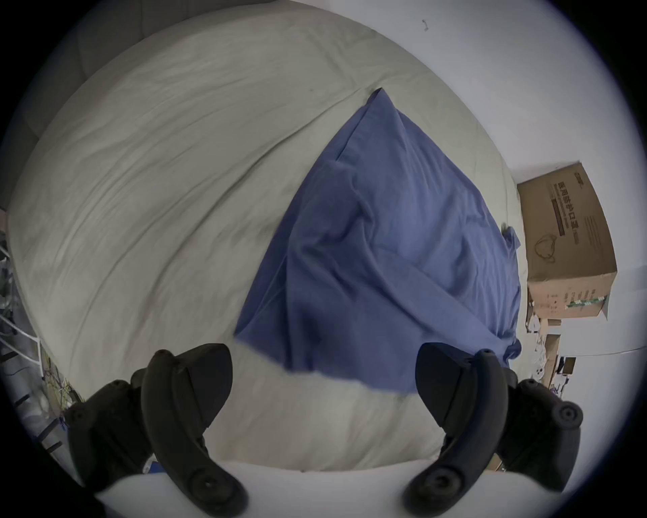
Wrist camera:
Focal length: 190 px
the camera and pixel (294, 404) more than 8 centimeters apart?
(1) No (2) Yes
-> 2
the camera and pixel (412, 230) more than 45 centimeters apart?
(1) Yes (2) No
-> 2
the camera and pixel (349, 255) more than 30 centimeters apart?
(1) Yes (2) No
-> 2
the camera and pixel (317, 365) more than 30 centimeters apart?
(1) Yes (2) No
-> 2
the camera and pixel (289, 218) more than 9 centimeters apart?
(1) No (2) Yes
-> 2
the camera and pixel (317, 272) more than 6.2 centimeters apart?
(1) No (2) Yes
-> 2
